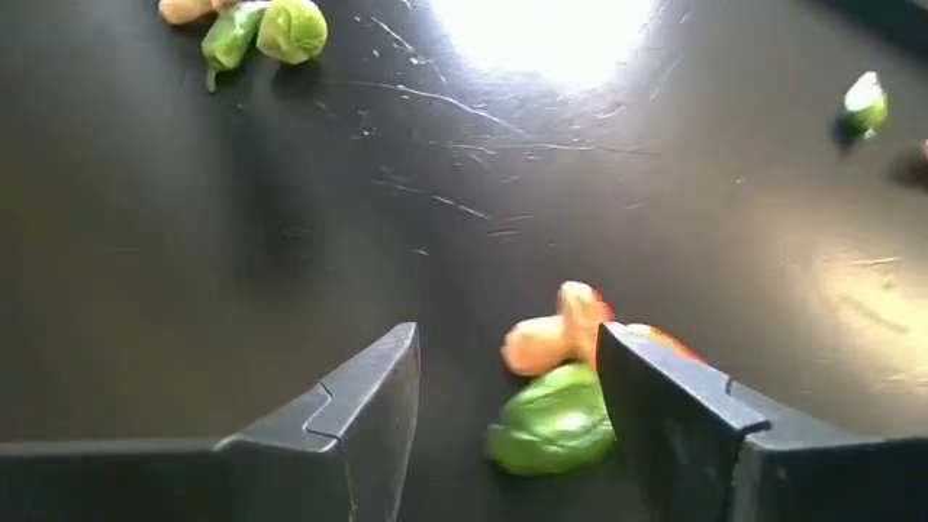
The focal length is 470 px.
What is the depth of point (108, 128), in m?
0.183
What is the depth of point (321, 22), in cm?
21.1
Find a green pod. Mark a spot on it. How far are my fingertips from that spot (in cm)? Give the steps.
Where the fingertips would meet: at (519, 342), depth ≈ 10.9 cm
Green pod: at (548, 435), depth ≈ 12.3 cm
Forward = object depth - fingertip depth = 12.3 - 10.9 = 1.4 cm
Right of the fingertips ≈ 0.9 cm
Down from the fingertips ≈ 2.7 cm
Total distance = √(forward² + right² + down²) = √(1.4² + 0.9² + 2.7²) = 3.2 cm
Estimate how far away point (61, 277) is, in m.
0.149
